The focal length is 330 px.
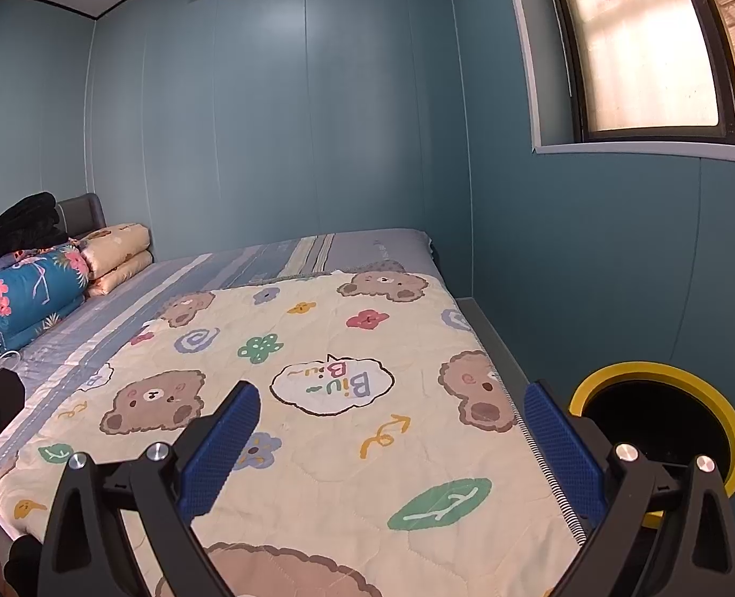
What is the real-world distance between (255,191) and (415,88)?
108.3 cm

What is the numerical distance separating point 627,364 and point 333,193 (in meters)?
1.679

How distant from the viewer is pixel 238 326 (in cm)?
72.9

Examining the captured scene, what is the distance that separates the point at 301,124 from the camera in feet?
5.363

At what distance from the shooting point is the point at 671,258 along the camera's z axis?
15.78 inches

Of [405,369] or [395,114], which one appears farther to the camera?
[395,114]

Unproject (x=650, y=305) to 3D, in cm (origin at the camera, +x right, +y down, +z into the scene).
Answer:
(56.3, 2.1, 47.7)

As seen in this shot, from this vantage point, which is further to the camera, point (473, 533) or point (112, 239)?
point (112, 239)

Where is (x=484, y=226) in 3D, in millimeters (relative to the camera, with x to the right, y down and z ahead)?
(596, -371, 1585)

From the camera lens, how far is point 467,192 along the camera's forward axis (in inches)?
68.49

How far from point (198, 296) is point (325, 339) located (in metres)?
0.545

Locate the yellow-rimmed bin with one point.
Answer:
(713, 395)

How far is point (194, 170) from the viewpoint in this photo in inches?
68.28

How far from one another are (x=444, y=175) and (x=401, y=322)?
134.5 centimetres

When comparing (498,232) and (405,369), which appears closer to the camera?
(405,369)

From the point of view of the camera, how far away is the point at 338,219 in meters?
1.835

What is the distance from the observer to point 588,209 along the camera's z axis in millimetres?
670

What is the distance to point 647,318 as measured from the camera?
48.6 cm
